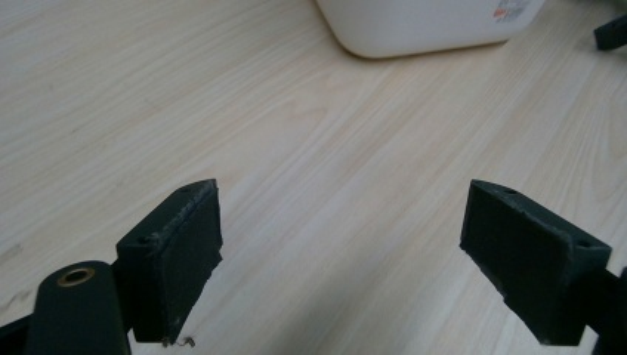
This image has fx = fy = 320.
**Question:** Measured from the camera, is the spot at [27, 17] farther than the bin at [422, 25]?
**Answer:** Yes.

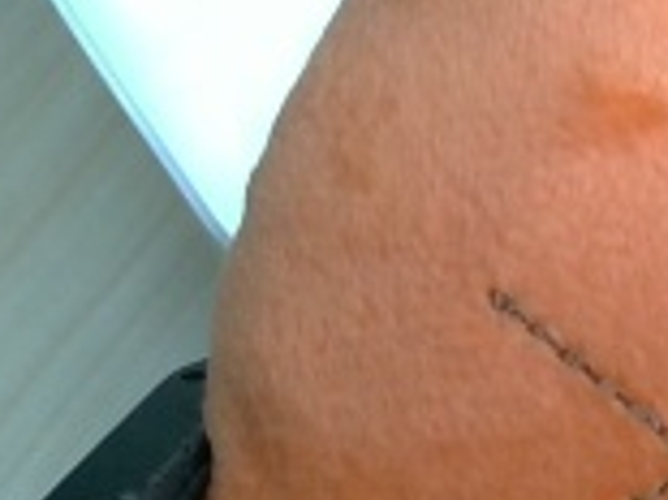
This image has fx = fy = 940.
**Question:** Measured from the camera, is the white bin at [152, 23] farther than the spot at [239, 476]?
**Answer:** Yes.

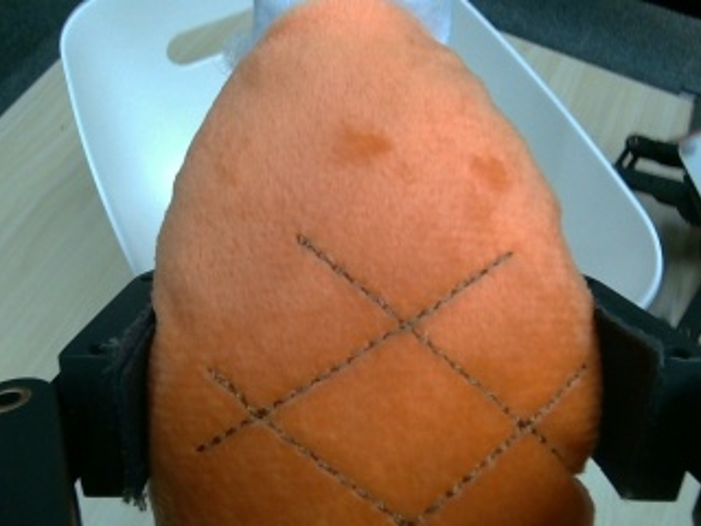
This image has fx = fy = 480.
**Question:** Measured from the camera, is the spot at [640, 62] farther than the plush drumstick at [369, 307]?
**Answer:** Yes.

